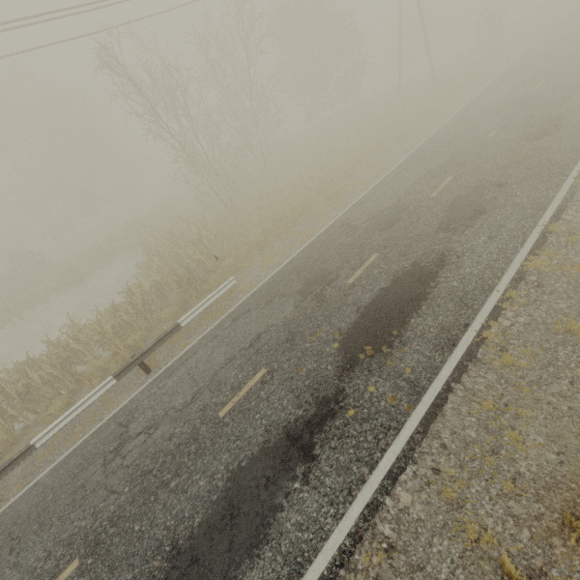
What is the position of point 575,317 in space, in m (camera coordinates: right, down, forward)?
(5.51, 0.53, 5.98)

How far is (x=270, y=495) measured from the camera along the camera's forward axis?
549 cm

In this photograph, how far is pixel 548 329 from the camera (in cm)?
603

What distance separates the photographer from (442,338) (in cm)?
660

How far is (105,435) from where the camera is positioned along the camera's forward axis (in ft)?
28.1

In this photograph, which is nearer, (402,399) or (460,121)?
(402,399)

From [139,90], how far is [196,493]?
16165 millimetres

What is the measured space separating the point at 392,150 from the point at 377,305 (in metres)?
13.6

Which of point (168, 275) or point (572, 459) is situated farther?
point (168, 275)

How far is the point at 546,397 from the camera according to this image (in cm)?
514

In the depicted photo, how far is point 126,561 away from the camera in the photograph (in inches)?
219

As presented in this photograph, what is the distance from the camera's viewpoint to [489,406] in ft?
17.3

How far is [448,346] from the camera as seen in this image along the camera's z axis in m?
6.42

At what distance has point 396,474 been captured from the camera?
508 centimetres

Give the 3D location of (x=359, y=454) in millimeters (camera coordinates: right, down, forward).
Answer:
(1220, 2905, 5453)

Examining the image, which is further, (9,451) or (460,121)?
(460,121)

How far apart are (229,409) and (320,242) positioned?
290 inches

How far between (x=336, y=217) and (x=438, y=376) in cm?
901

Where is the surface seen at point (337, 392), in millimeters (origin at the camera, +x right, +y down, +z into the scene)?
(1013, 2176, 6544)

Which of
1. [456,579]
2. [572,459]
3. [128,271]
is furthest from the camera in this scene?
[128,271]

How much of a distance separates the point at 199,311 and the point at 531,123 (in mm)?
15215

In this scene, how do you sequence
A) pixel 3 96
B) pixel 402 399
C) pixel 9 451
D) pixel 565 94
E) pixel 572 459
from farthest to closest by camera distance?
1. pixel 3 96
2. pixel 565 94
3. pixel 9 451
4. pixel 402 399
5. pixel 572 459
